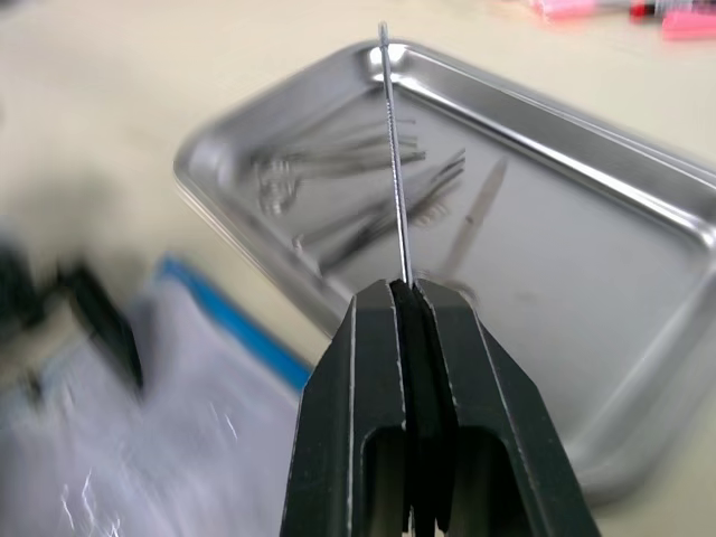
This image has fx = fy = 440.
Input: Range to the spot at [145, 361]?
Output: It's about 22.1 centimetres away.
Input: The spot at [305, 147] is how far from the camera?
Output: Its depth is about 31.8 centimetres.
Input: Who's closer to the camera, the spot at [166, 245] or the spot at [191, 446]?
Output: The spot at [191, 446] is nearer the lens.
